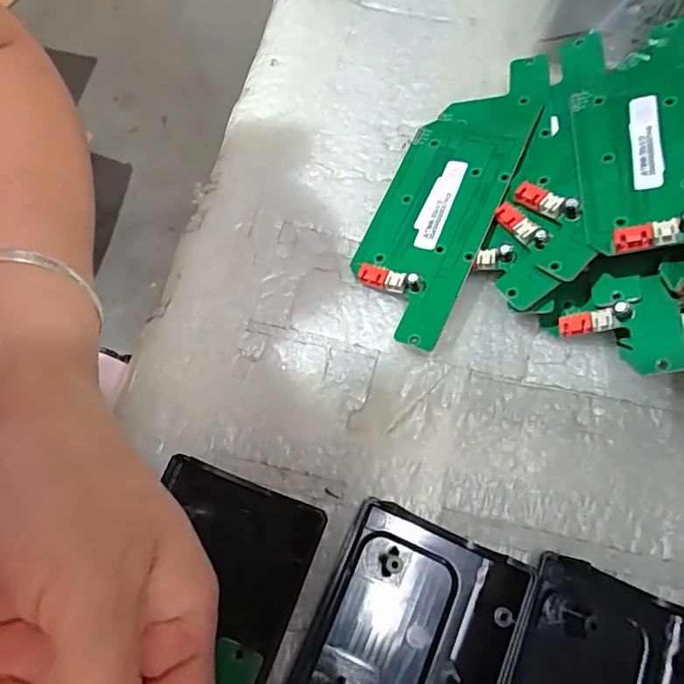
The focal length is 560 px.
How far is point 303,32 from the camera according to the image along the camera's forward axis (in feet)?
1.037

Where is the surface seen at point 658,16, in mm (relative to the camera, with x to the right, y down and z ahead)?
(147, -152, 261)

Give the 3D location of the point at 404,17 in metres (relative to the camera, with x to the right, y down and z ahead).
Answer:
(0.035, -0.182, 0.314)

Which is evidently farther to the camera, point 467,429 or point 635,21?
point 635,21

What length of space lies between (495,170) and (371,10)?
0.132 m

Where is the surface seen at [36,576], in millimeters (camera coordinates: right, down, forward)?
(-76, 58, 138)

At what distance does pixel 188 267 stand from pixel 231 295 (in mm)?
28

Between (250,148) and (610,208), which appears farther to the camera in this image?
(250,148)

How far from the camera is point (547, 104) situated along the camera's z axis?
10.68 inches

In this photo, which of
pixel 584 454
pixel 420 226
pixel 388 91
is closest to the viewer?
pixel 584 454

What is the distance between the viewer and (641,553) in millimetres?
224

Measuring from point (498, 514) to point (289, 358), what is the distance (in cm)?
11.0

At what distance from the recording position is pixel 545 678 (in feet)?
0.693

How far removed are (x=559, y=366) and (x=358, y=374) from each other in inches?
3.51

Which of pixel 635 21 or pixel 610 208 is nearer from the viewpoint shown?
pixel 610 208

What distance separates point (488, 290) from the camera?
0.261 metres

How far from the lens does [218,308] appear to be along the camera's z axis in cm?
25.7

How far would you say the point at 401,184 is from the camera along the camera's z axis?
10.79 inches

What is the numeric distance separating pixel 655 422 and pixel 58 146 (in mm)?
283

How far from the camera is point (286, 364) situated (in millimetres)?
249

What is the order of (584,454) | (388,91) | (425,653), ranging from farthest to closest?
(388,91) > (584,454) > (425,653)

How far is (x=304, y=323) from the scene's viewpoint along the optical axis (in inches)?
10.07

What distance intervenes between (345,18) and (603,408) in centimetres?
25.1
